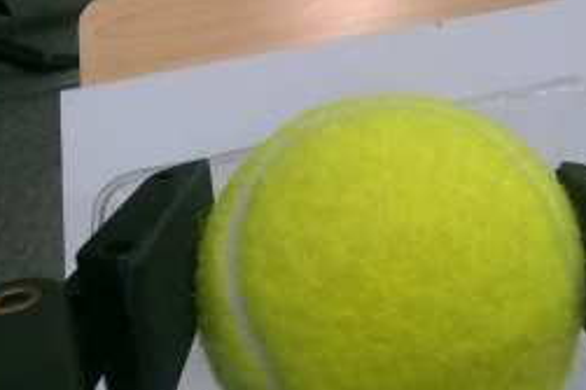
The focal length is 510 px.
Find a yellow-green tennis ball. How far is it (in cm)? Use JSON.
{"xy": [393, 258], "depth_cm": 7.8}
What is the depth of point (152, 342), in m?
0.079
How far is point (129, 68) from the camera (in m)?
0.296
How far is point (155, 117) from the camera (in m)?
0.252
